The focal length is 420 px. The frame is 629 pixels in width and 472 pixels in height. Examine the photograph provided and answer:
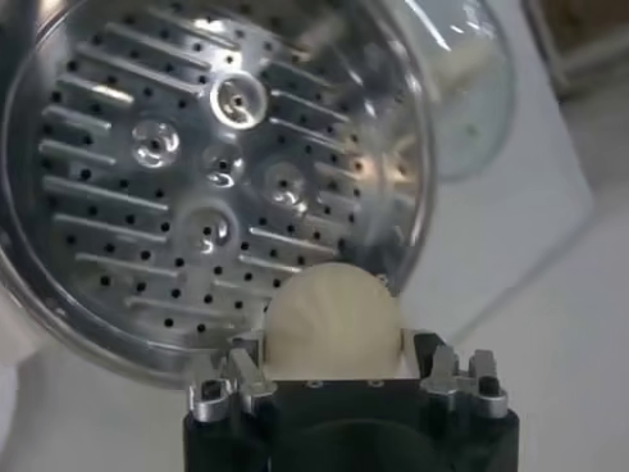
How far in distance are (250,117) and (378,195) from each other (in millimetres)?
126

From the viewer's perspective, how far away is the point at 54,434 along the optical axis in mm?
405

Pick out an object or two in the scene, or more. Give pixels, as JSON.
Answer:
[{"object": "baozi", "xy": [329, 323]}]

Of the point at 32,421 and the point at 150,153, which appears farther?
the point at 32,421

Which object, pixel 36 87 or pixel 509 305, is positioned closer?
pixel 36 87

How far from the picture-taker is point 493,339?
0.566 m

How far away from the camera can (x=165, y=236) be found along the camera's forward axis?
0.315m

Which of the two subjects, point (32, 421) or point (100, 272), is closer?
point (100, 272)

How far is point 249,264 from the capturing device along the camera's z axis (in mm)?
339

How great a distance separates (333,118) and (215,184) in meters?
0.118

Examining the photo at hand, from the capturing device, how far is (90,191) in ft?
0.968

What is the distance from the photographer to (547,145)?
0.672m

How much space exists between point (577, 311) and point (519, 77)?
0.358 metres

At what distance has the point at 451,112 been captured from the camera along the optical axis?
1.944ft

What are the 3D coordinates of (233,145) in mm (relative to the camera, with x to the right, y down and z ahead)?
(-64, -71, 334)

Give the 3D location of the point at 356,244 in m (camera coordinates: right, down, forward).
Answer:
(0.037, 0.007, 0.368)

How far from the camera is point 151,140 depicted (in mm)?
310

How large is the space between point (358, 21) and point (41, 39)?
21.7 centimetres
